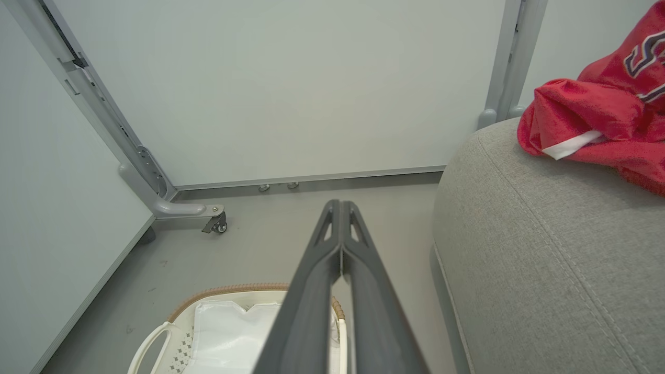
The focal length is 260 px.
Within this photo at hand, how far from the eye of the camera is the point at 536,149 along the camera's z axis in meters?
0.279

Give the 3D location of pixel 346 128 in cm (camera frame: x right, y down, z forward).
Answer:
(3.7, -15.6, 68.2)

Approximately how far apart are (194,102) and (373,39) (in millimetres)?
474

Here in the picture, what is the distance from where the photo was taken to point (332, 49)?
564 millimetres

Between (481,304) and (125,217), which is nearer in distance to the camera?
(481,304)

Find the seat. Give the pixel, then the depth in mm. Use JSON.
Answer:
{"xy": [520, 234], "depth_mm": 252}

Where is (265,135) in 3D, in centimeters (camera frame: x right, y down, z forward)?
(-18.6, -14.4, 71.1)

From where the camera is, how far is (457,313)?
14.95 inches

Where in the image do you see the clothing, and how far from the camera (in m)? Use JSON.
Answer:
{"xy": [588, 114], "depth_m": 0.222}

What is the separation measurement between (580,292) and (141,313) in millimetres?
803

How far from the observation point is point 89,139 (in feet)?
1.879

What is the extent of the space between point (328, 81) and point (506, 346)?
0.576m

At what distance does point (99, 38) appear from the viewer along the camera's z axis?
1.872 feet

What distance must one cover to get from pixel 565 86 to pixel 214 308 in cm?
56.7

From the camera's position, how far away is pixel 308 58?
0.579m

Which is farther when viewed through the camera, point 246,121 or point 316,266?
point 246,121

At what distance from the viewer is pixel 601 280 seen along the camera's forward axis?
0.185m

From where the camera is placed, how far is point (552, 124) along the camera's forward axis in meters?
0.244

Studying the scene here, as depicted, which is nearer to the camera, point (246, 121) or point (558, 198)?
point (558, 198)
